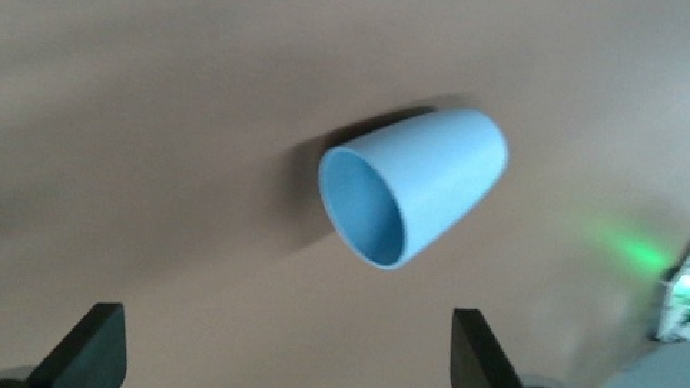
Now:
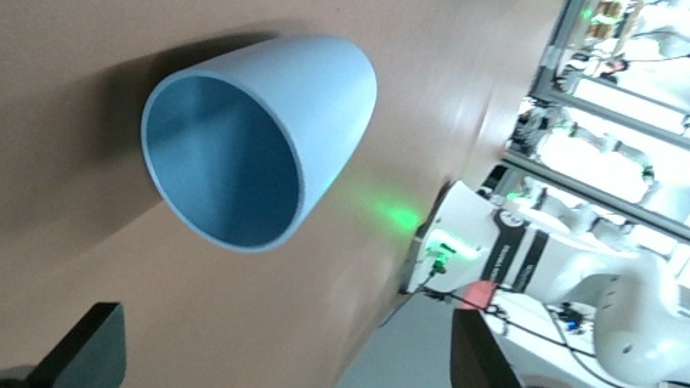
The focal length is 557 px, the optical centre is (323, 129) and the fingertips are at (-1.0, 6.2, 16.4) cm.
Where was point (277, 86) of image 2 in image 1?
[397, 159]
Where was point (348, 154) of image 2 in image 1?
[466, 209]
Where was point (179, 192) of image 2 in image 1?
[347, 224]
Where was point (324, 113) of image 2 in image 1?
[436, 178]
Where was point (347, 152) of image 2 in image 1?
[463, 207]
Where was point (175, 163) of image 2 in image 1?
[344, 204]
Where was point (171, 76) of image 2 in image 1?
[331, 150]
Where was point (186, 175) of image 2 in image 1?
[352, 212]
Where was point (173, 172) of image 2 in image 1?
[343, 210]
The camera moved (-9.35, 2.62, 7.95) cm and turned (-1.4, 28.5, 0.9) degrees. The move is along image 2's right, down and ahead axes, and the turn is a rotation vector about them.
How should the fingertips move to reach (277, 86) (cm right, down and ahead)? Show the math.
Match in image 1: (397, 159)
Lens distortion: small
With the camera's turn undone = (397, 159) rotated by (1.4, -28.5, -0.9) degrees = (110, 148)
Shift in x = 110 - 277 = -167 px
Pixels from centre = 110 - 323 = -213 px
Depth = (focal length × move right - pixels from centre × move ahead) / shift = (557 × (-9.35) - (-213) × 7.95) / (-167) = (-5207.95 - (-1693.35)) / (-167) = -3514.6 / (-167) = 21.0 cm
Right of the camera = (x - centre x) × depth / focal length = (277 - 323) × 21.0 / 557 = -1.7 cm
Down from the camera = (y - centre y) × depth / focal length = (86 - 129) × 21.0 / 557 = -1.6 cm
Offset = (right, down, depth) - fingertips = (-1.7, -1.6, 21.0) - (-1.0, 6.2, 16.4) = (-0.7, -7.8, 4.6) cm
Is that point where the fingertips would close? no
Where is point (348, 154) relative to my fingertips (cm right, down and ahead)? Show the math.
Match in image 1: (466, 209)
Lens distortion: small
With the camera's turn undone = (466, 209) rotated by (1.4, -28.5, -0.9) degrees = (184, 195)
Shift in x = 184 - 348 = -164 px
Pixels from centre = 184 - 323 = -139 px
Depth = (focal length × move right - pixels from centre × move ahead) / shift = (557 × (-9.35) - (-139) × 7.95) / (-164) = (-5207.95 - (-1105.05)) / (-164) = -4102.9 / (-164) = 25.0 cm
Right of the camera = (x - centre x) × depth / focal length = (348 - 323) × 25.0 / 557 = 1.1 cm
Down from the camera = (y - centre y) × depth / focal length = (154 - 129) × 25.0 / 557 = 1.1 cm
Offset = (right, down, depth) - fingertips = (1.1, 1.1, 25.0) - (-1.0, 6.2, 16.4) = (2.1, -5.1, 8.6) cm
Is that point where the fingertips would close? no
